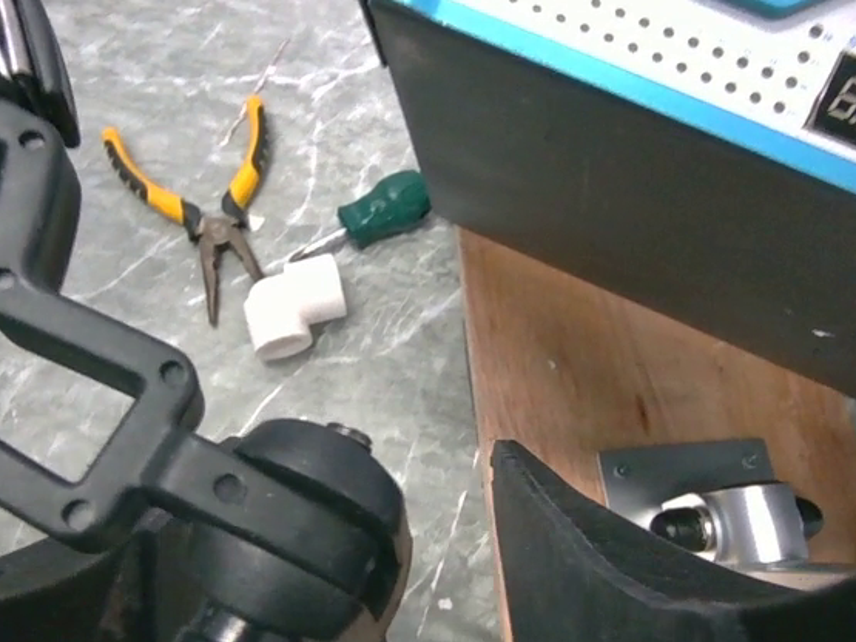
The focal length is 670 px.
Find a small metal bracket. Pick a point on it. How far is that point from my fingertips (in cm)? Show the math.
Where the fingertips would meet: at (368, 451), depth: about 14.9 cm
Small metal bracket: at (653, 474), depth: about 36.9 cm
Ahead = object depth - fingertip depth = 36.9 - 14.9 = 22.0 cm
Right of the fingertips: about 14.9 cm
Down from the fingertips: about 4.1 cm
Distance = sqrt(ahead^2 + right^2 + down^2) = sqrt(22.0^2 + 14.9^2 + 4.1^2) = 26.9 cm
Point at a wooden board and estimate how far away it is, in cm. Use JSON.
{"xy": [597, 377], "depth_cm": 39.1}
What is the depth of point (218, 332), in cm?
40.2
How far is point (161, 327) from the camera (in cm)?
40.2
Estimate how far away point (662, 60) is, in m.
0.129
